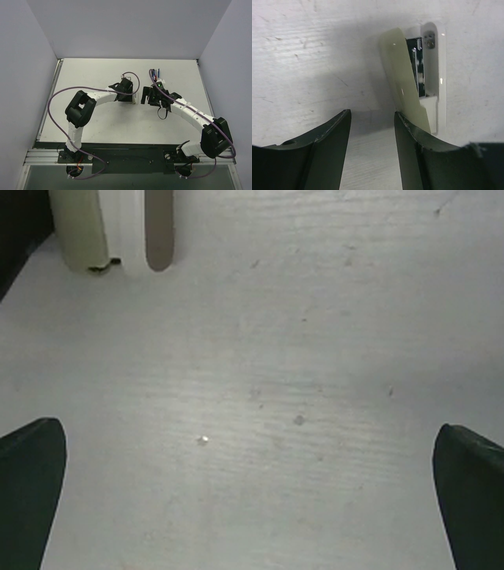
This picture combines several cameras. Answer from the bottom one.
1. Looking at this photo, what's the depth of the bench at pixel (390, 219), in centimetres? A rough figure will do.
22 cm.
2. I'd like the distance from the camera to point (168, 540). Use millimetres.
280 mm.
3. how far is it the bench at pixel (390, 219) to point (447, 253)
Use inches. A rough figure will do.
1 in.
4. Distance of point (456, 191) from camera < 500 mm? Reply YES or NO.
YES.
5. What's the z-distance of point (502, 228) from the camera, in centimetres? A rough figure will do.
22 cm.
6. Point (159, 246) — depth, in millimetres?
233 mm.
